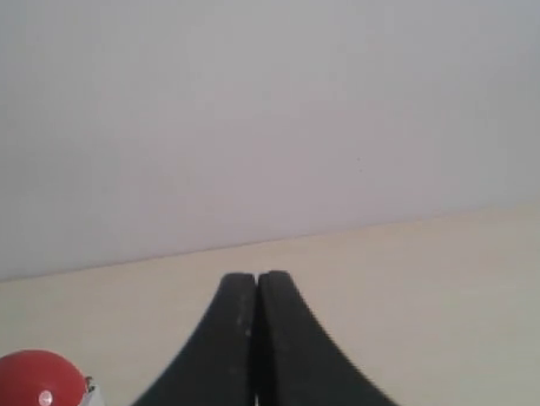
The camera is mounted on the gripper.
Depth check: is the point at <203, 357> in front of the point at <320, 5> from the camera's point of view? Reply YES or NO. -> YES.
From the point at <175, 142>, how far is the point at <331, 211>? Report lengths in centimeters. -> 20.4 centimetres.
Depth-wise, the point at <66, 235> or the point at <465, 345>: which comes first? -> The point at <465, 345>.
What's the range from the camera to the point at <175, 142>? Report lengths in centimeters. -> 65.9 centimetres.
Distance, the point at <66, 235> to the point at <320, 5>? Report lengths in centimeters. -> 40.6 centimetres.
